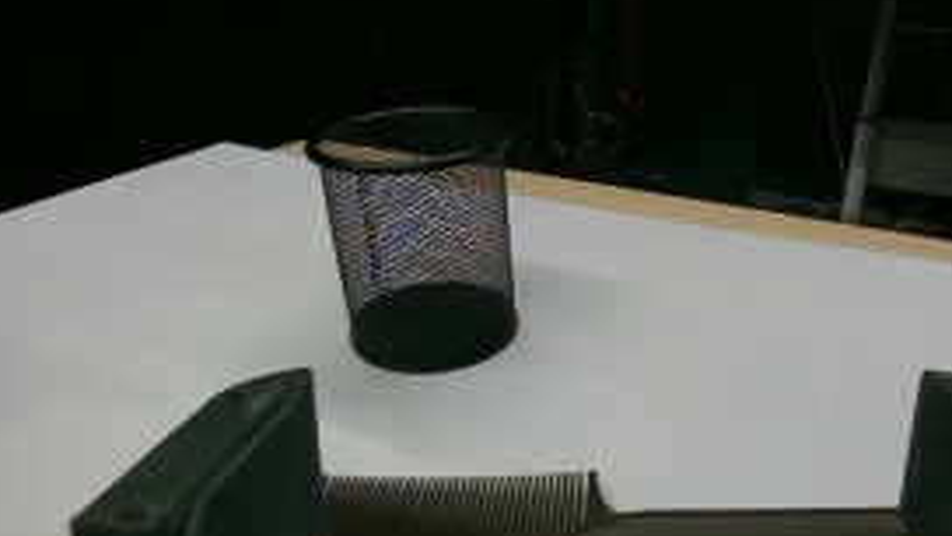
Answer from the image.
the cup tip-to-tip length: 12 centimetres
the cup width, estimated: 8 centimetres
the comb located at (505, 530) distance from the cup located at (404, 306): 12 centimetres
